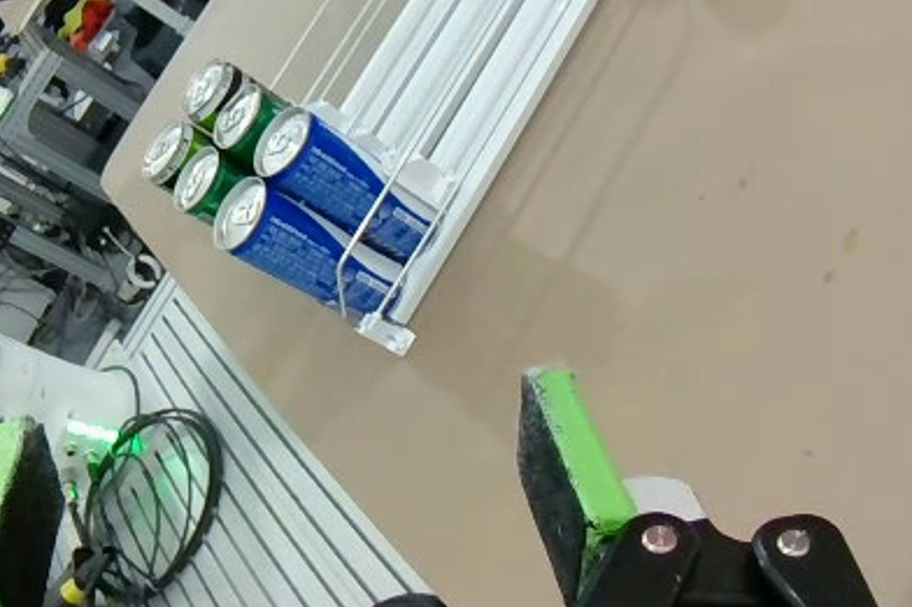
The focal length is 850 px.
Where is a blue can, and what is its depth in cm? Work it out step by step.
Position in the image: (261, 226)
Opposite edges: (221, 203), (389, 294)
Size in the image = √((389 - 221)² + (294 - 203)²) = 191 px
Actual size ≈ 12.8 cm
Distance from the camera = focal length × actual size / size in the image = 850 × 12.8 / 191 = 57.0 cm
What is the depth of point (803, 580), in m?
0.085
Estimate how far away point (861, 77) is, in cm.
40.8
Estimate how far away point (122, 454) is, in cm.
110.4
